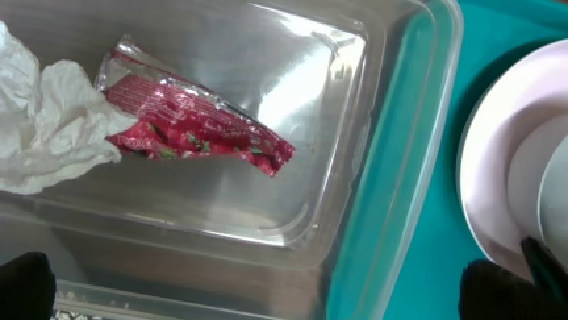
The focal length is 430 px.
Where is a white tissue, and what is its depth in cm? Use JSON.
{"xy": [51, 119], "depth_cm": 23.9}
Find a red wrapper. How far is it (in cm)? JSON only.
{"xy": [192, 125], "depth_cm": 25.9}
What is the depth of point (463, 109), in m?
0.313
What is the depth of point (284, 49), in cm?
29.4
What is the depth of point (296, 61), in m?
0.296
